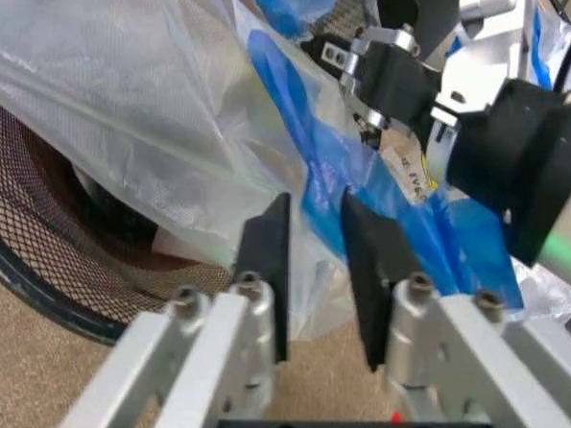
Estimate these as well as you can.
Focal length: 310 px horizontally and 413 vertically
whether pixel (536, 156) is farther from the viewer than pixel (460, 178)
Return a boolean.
False

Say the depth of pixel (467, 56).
15.1 cm.

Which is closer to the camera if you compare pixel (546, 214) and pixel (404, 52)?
Pixel (546, 214).

